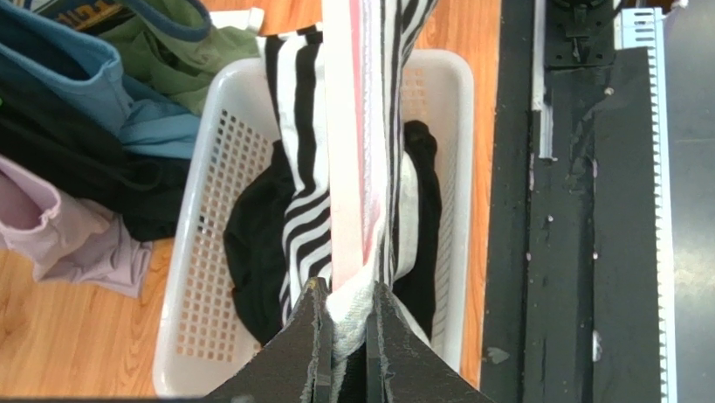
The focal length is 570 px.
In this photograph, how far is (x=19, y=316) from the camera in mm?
667

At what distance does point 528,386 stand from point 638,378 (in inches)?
3.69

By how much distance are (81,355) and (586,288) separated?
0.54 meters

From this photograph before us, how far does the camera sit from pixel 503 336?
1.783 feet

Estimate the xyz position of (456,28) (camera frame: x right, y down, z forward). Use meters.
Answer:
(0.114, -0.199, 0.664)

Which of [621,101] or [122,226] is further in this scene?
[122,226]

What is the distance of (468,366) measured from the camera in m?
0.54

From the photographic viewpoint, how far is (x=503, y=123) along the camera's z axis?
2.023 feet

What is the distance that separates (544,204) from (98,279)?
492 millimetres

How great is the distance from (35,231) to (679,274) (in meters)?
0.54

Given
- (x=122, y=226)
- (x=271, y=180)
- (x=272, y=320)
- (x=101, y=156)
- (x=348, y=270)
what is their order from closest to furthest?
(x=348, y=270) → (x=101, y=156) → (x=272, y=320) → (x=271, y=180) → (x=122, y=226)

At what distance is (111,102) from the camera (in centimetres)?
47.7

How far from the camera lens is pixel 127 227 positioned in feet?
2.04

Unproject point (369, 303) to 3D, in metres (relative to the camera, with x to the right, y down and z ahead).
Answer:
(0.003, 0.022, 0.120)

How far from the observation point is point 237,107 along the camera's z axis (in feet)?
1.95

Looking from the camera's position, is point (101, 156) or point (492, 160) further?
point (492, 160)

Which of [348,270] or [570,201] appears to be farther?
[570,201]

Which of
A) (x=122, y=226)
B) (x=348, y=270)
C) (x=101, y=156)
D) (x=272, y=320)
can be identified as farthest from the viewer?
(x=122, y=226)

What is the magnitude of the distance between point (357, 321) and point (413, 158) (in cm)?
46.5

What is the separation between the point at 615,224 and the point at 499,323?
145 millimetres

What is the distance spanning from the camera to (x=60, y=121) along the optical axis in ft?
1.41

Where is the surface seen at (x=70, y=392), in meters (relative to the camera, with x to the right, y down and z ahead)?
(-0.320, 0.213, 0.617)

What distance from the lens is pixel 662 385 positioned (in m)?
0.48
